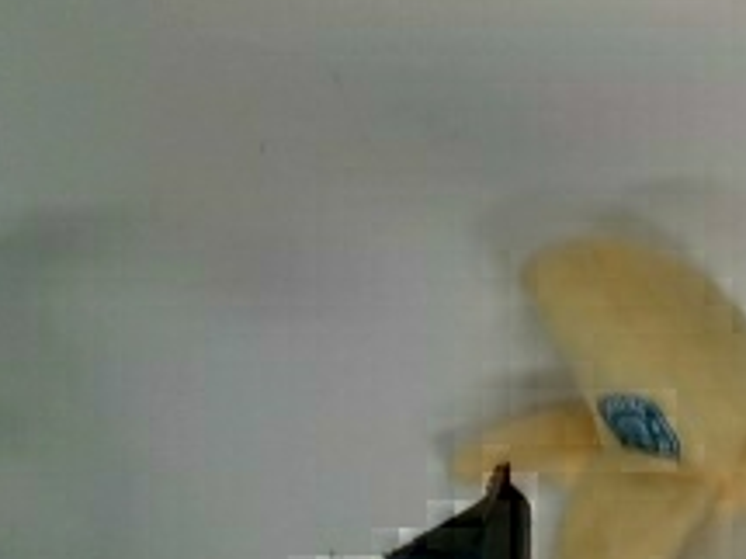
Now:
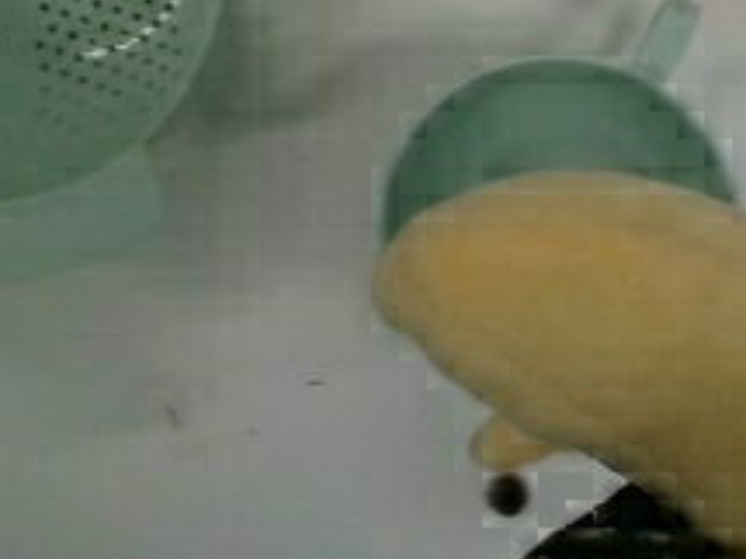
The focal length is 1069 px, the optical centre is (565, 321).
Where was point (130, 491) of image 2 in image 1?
out of view
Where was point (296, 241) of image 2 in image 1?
out of view
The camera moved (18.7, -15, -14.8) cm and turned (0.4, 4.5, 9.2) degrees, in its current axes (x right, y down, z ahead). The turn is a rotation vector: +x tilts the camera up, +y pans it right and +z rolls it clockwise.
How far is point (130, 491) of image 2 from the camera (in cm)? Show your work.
Same point in image 1: out of view, so can't triangulate
Depth ≈ 42.3 cm
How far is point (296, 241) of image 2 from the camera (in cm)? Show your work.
Same point in image 1: out of view, so can't triangulate
Depth ≈ 42.5 cm
